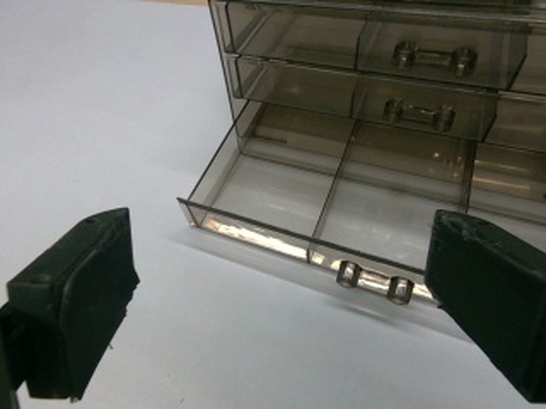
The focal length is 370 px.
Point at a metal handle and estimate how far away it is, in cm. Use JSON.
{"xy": [456, 60], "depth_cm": 16.8}
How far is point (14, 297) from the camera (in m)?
0.062
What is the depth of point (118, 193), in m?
0.263
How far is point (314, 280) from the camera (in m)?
0.204
